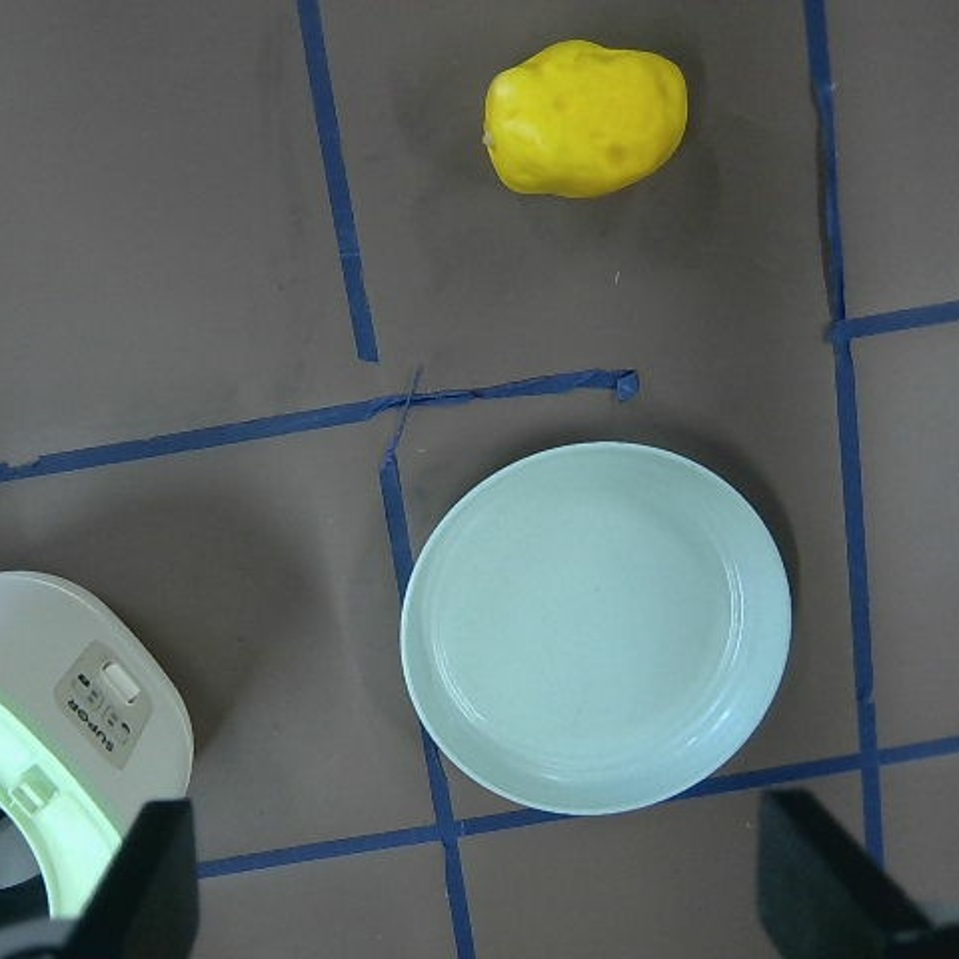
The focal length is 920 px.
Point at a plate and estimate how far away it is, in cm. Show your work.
Position in the image: (600, 620)
Opposite edges: (402, 629), (790, 629)
Size in pixels = 790 - 402 = 388 px
Actual size ≈ 19.6 cm
Depth = focal length × actual size / size in pixels = 920 × 19.6 / 388 = 46.5 cm
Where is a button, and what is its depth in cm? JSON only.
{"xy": [120, 680], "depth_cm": 41.3}
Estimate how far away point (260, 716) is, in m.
0.494
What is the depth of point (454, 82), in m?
0.433
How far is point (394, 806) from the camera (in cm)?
50.6
